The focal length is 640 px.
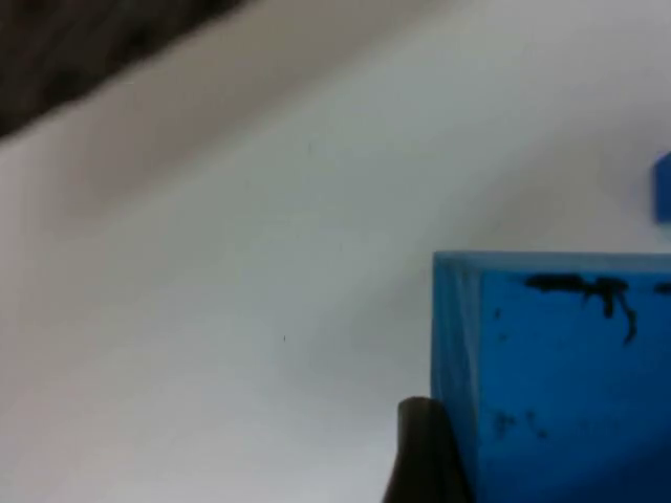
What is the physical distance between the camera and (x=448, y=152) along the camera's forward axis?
13.01 inches

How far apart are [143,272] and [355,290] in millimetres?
107

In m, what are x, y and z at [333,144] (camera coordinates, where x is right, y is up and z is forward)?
(0.000, 0.065, 0.330)

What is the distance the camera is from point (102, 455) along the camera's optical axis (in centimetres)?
31.0

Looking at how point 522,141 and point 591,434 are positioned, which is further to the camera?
point 522,141

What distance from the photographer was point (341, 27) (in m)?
0.336

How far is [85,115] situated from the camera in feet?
1.081

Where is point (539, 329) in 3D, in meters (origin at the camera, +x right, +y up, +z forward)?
(0.027, -0.008, 0.086)

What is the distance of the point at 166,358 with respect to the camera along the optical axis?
0.316 m

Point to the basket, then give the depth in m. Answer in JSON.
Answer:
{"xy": [73, 43], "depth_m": 1.016}

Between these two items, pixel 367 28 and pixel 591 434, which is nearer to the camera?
pixel 591 434

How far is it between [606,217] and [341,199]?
13.5 centimetres

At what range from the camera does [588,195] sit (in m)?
0.329

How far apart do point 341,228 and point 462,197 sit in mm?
65

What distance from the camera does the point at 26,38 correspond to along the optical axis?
1026mm

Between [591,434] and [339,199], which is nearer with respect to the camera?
[591,434]

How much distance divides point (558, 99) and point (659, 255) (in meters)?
0.095

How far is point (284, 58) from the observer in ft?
1.095
